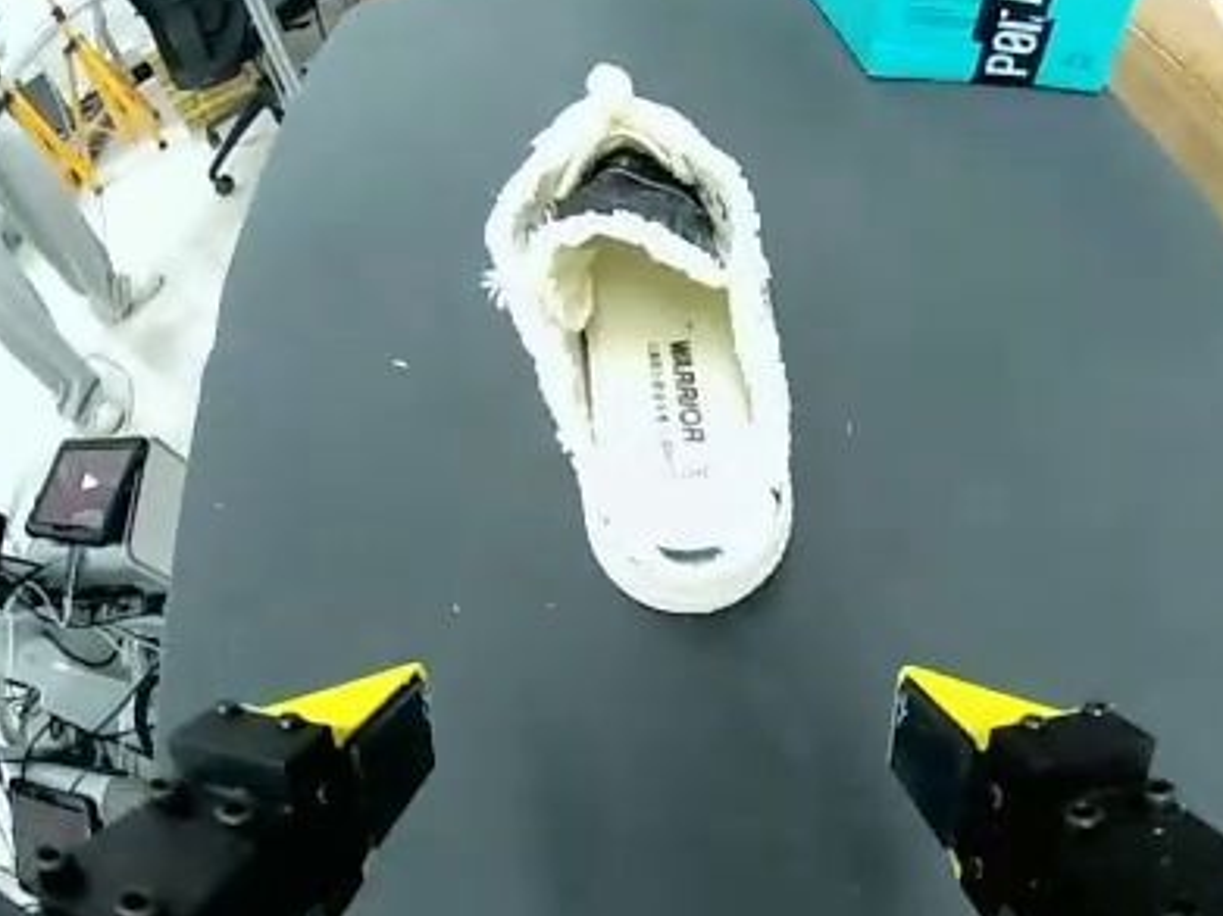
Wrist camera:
Give me the width of the sneaker at [627, 276], please. Use a full sentence. -> The sneaker at [627, 276] measures 8.2 centimetres across.
